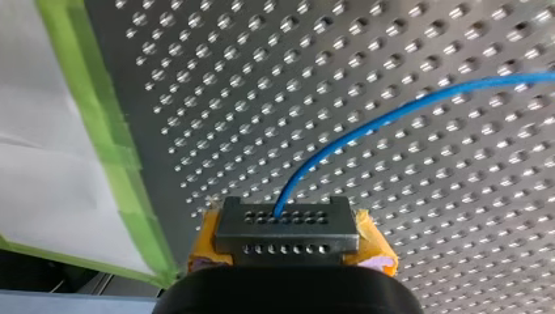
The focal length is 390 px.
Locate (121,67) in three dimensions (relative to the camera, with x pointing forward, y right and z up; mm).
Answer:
(287, -115, 73)

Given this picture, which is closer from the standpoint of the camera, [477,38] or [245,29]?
[477,38]

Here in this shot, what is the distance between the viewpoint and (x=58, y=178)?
0.415 meters

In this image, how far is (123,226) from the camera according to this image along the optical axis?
433 millimetres

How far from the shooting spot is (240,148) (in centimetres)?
30.6

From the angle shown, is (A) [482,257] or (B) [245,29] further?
(A) [482,257]

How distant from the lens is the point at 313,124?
0.272m

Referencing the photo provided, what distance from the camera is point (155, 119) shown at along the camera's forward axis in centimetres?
31.1

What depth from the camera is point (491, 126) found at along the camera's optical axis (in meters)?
0.237

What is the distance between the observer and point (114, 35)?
0.885 feet

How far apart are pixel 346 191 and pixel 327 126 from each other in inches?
2.42

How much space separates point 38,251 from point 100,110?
34.0cm

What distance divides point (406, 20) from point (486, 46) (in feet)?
0.144

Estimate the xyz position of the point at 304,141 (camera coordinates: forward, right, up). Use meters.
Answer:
(0.285, 0.018, 0.019)

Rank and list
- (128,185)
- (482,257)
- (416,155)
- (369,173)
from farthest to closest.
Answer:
(128,185), (482,257), (369,173), (416,155)

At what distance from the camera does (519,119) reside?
0.753 feet

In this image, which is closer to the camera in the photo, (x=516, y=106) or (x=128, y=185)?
(x=516, y=106)

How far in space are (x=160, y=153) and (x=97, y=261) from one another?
0.848 feet

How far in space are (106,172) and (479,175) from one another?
0.317 m

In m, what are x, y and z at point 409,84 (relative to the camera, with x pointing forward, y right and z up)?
(0.234, 0.077, 0.049)

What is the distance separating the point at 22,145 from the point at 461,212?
41.5 cm

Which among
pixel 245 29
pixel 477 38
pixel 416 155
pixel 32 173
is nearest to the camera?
pixel 477 38

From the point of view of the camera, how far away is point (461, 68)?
22.0cm
